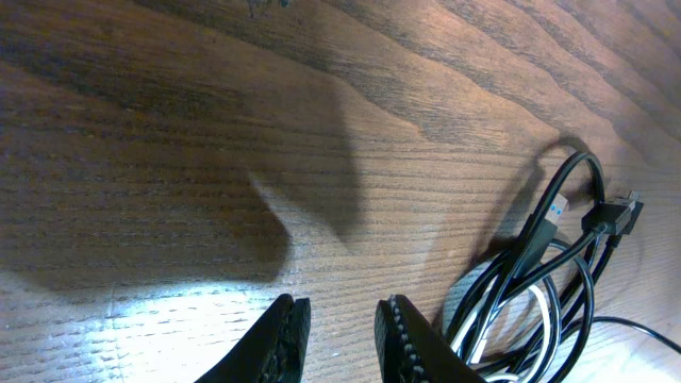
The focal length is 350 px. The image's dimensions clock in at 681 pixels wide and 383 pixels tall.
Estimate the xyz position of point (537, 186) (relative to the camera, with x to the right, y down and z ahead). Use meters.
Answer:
(0.088, -0.002, 0.155)

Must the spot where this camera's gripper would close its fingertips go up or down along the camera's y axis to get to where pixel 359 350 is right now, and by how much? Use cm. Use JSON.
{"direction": "down", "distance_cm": 2.8}

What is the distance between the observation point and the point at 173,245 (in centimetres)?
8.5

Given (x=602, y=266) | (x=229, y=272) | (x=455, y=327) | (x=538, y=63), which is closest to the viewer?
(x=229, y=272)

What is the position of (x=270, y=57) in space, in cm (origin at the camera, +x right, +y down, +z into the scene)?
(-1.7, -3.1, 8.0)

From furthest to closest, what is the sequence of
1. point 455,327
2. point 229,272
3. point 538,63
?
point 455,327 > point 538,63 > point 229,272

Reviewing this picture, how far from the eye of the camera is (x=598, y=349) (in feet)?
0.974

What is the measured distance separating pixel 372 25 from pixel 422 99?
0.091 feet

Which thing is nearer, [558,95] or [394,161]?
[394,161]

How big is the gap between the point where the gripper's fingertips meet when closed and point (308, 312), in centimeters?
1.7

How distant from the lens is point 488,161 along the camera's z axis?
13.2 cm

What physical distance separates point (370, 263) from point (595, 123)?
129 millimetres

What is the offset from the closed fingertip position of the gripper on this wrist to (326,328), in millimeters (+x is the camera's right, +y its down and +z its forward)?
(-5, 14, 26)

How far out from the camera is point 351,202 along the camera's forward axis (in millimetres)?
107

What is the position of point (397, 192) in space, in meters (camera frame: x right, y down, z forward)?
(0.018, 0.000, 0.115)

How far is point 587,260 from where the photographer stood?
0.197 metres

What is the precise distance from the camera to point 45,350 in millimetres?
79

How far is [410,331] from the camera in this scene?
0.071 metres

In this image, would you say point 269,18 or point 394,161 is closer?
point 269,18

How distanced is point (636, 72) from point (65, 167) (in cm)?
22.2

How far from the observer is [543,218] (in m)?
0.145

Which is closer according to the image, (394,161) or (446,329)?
(394,161)

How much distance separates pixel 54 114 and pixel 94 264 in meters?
0.034

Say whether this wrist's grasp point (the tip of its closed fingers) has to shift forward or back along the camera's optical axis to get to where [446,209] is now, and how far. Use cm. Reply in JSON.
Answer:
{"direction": "forward", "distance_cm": 3.4}

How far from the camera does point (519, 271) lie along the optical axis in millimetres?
149

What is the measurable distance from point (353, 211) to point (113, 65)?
2.78 inches

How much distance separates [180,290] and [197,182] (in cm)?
3.0
